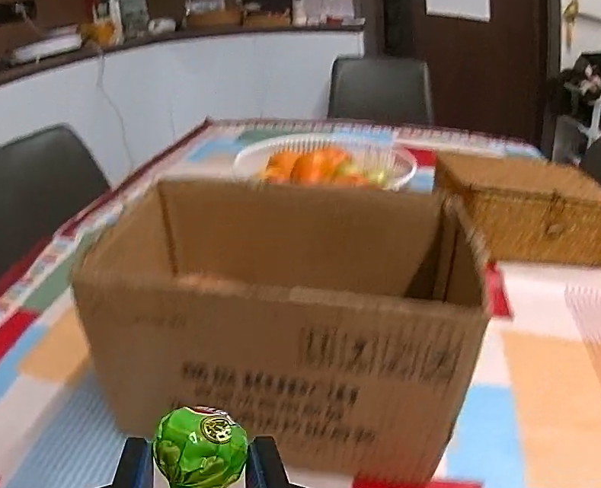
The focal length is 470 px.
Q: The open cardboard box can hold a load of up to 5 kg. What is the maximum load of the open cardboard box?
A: 5 kg
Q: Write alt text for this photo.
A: A gripper holds a green-wrapped sweet in front of an open box on a table with a colourful checked cloth.
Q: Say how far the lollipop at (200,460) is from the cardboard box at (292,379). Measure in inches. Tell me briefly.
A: The Euclidean distance from the lollipop at (200,460) to the cardboard box at (292,379) measures 5.9 inches.
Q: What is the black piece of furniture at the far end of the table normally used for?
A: It is a chair, used for sitting on.
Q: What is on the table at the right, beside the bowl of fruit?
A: a brown wicker box
